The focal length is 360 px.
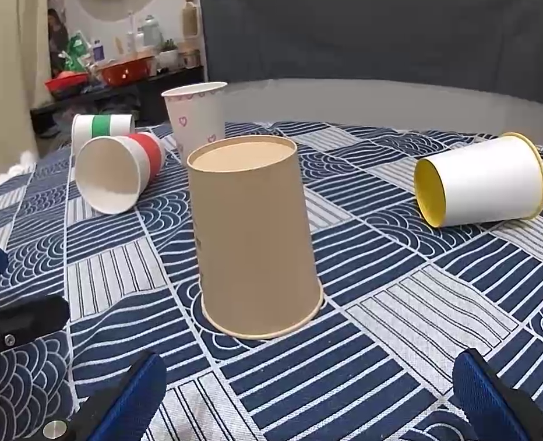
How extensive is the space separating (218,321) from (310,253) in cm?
6.0

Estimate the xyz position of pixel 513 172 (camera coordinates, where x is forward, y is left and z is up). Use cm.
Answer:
(21.3, -17.2, 3.9)

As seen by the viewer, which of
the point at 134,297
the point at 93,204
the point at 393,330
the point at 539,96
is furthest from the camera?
the point at 539,96

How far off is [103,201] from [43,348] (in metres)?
0.178

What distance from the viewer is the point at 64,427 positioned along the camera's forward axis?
6.4 cm

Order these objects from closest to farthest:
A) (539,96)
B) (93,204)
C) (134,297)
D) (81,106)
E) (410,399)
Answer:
(410,399) → (134,297) → (93,204) → (539,96) → (81,106)

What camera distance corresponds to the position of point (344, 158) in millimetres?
385

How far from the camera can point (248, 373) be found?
15.4 centimetres

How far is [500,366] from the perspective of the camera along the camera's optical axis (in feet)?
0.446

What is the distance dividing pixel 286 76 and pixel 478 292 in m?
1.001

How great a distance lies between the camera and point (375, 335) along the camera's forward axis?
0.166m

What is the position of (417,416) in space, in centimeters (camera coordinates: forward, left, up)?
(12.3, -5.9, -8.1)

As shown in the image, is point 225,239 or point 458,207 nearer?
point 225,239

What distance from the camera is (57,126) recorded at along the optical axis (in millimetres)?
1161

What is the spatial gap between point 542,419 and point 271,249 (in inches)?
4.87

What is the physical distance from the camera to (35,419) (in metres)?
0.129

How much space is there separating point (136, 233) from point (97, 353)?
0.423ft

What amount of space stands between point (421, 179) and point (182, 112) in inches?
9.75

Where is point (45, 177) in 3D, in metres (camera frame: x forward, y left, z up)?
(0.463, 0.343, 0.071)

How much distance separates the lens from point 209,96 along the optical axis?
0.358 meters

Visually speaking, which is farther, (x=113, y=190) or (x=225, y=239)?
(x=113, y=190)

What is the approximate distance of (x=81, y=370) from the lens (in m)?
0.158

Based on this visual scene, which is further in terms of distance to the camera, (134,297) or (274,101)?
(274,101)
